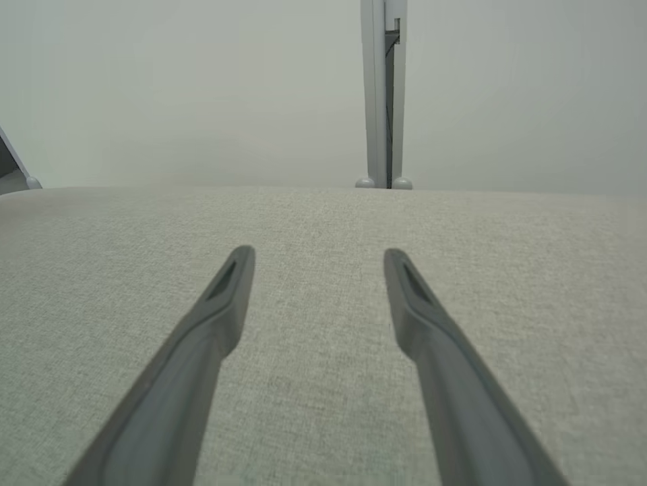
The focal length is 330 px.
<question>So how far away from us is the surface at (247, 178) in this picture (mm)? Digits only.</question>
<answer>706</answer>
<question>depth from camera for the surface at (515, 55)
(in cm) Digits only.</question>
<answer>46.1</answer>
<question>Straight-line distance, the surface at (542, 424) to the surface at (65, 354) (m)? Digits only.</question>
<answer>0.250</answer>
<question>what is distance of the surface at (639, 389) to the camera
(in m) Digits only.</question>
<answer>0.140</answer>
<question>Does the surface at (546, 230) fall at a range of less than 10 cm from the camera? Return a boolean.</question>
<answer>false</answer>
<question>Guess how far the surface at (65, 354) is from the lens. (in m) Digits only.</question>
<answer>0.191</answer>
